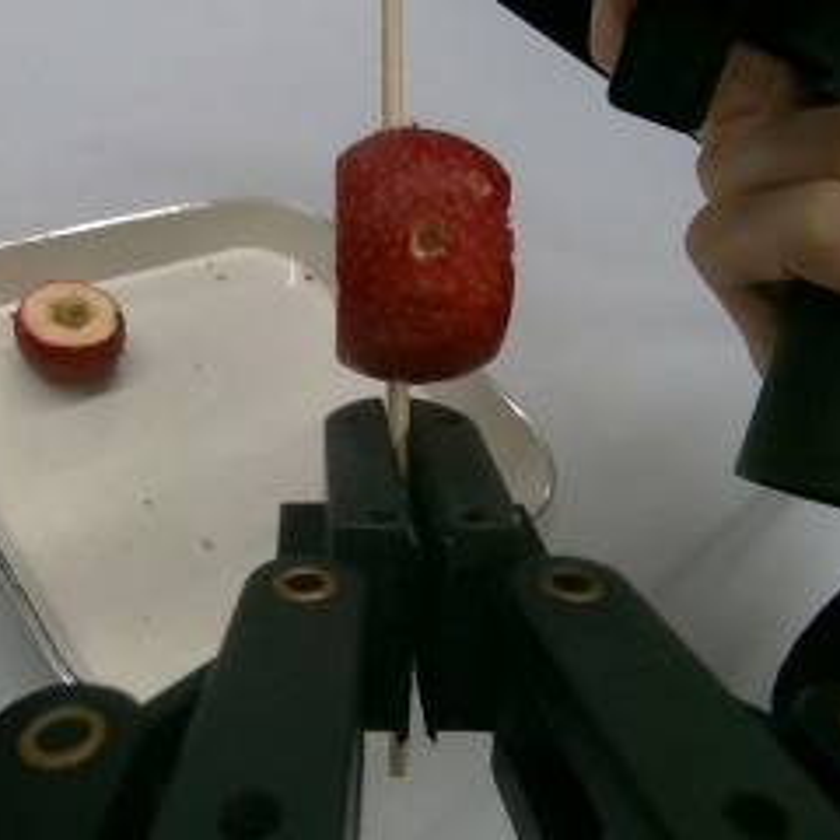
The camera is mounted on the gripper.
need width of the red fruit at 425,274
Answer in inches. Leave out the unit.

0.8

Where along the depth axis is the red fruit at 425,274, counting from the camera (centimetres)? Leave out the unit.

8.3

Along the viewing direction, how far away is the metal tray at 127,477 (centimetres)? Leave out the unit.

19.9

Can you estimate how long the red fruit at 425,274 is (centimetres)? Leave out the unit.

2.8

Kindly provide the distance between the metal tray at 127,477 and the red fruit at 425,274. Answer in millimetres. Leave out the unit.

135

